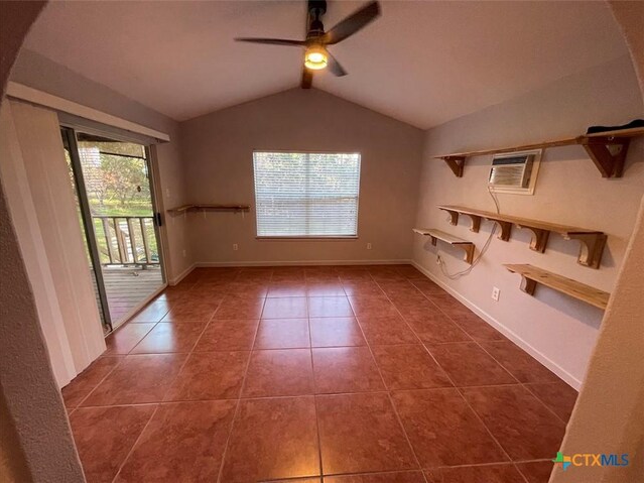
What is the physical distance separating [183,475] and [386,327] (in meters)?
1.93

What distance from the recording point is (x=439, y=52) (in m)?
2.15

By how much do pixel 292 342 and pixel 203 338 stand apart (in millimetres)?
845

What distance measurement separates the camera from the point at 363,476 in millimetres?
1337

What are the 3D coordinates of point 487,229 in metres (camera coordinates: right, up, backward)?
(1.75, 0.13, -2.80)

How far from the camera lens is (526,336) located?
2.31 meters

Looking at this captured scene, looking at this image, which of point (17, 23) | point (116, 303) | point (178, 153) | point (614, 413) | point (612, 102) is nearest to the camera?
point (17, 23)

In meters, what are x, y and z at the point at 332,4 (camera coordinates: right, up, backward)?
(0.07, 1.73, -1.94)

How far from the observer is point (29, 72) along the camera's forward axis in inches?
64.0

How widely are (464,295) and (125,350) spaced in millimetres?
3561

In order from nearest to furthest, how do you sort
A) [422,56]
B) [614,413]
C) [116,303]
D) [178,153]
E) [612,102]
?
1. [614,413]
2. [612,102]
3. [422,56]
4. [116,303]
5. [178,153]

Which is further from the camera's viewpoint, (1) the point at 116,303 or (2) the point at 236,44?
(1) the point at 116,303

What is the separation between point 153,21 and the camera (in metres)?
1.74

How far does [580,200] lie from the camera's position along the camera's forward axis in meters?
1.84

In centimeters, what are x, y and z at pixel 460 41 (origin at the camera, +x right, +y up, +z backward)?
(101, 146, -195)

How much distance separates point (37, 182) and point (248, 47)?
75.5 inches

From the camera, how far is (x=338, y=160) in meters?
4.26

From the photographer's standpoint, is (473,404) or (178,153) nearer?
(473,404)

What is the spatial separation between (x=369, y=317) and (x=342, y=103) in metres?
3.15

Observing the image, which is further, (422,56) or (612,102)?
(422,56)

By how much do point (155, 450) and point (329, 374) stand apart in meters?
1.13

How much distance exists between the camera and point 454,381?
1958mm

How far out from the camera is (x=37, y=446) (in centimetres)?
56
